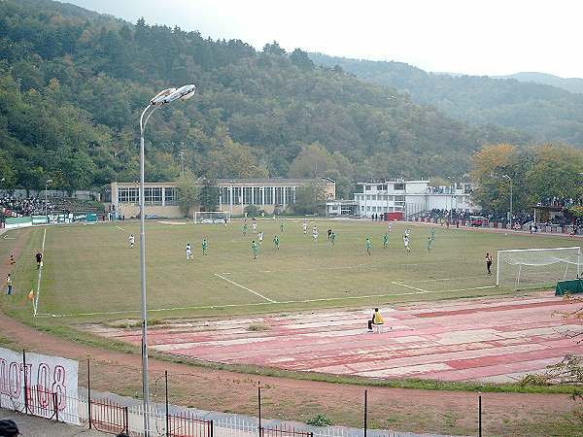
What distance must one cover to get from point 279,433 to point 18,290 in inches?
1056

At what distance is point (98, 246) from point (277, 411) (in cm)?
4892

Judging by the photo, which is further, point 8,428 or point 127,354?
point 127,354

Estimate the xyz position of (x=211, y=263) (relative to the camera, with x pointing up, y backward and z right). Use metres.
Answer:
(-3.37, -47.94, -5.99)

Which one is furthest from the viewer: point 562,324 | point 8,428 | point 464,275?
point 464,275

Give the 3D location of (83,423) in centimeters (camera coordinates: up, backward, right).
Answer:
(-494, -1545, -501)

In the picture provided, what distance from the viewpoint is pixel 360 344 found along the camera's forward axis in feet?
80.1

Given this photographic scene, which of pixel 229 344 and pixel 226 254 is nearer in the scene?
pixel 229 344

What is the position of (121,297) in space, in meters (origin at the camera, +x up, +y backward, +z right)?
(-4.23, -34.28, -9.05)

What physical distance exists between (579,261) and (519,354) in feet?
68.6

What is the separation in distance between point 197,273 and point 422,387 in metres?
26.2

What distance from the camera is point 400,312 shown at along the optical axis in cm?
3014

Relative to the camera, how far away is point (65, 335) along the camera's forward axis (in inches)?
990

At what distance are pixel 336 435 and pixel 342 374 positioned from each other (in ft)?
19.9

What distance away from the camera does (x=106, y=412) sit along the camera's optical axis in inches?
627

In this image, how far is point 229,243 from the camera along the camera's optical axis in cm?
6462

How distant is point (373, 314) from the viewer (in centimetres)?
2862

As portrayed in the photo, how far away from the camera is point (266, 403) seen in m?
17.0

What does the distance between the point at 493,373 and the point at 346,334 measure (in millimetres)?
6724

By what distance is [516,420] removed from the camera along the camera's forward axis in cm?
1582

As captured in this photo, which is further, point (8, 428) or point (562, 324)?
point (562, 324)

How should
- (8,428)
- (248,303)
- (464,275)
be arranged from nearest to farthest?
1. (8,428)
2. (248,303)
3. (464,275)

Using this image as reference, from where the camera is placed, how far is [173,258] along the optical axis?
51094mm
